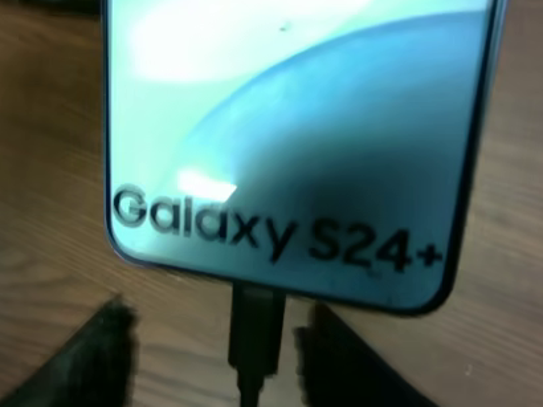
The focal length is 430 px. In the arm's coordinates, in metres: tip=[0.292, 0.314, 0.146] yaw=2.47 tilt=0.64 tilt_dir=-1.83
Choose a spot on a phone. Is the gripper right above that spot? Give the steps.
Phone: pixel (302, 40)
Where the gripper would land: (305, 267)
Offset right in the image ~ 0.021 m
Offset up in the image ~ 0.052 m
Image right, in the arm's axes = (cos(yaw), sin(yaw)) = (cos(2.47), sin(2.47)) = (-0.783, 0.622)
Image up, in the arm's axes = (-sin(yaw), cos(yaw)) = (-0.622, -0.783)
Move = offset right * image right + offset up * image up = 0.021 * (-0.783, 0.622) + 0.052 * (-0.622, -0.783) = (-0.049, -0.028) m
Target = tip + move = (0.292, 0.314) + (-0.049, -0.028) = (0.243, 0.286) m
Distance to move = sqrt((-0.049)**2 + (-0.028)**2) = 0.056 m
Lined up (within 0.02 m)? 0.056 >= 0.02, so no
